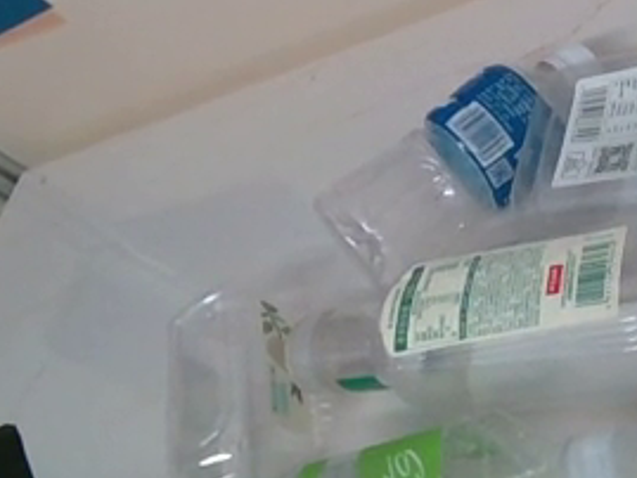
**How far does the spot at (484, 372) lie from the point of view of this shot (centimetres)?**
Looks like 36.6 centimetres.

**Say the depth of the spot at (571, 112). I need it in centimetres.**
Approximately 40.0 centimetres.

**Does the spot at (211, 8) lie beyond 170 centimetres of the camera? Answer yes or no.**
No

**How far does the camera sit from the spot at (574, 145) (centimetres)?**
I'd say 38.9 centimetres.

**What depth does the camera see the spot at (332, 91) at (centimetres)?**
Looks like 65.0 centimetres.

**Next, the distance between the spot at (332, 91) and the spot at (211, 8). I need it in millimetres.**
I get 115 millimetres.

